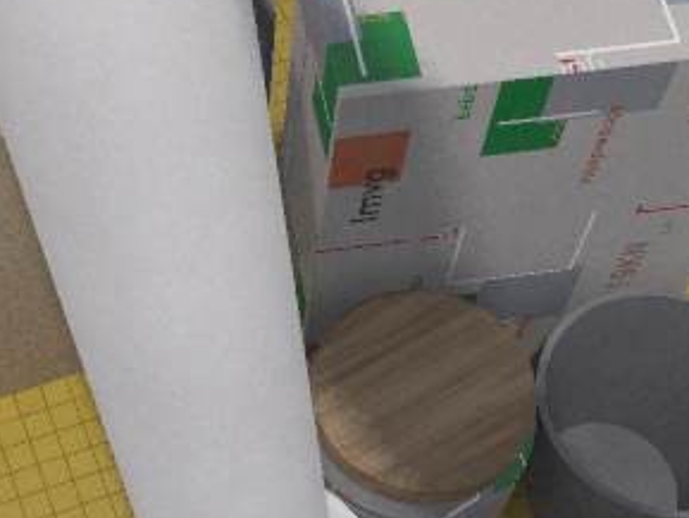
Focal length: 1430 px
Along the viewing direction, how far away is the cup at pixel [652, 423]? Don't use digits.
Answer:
fifty-nine centimetres
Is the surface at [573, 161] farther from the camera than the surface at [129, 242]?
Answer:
yep
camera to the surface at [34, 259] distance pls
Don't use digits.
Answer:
fifty-one centimetres
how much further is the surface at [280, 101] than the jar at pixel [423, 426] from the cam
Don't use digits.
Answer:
twenty centimetres
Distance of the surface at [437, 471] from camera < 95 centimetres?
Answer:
yep
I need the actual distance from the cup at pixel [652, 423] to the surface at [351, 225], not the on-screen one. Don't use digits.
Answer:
nineteen centimetres
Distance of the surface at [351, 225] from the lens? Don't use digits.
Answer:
forty-seven centimetres
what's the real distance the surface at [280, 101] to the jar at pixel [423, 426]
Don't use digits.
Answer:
twenty-five centimetres
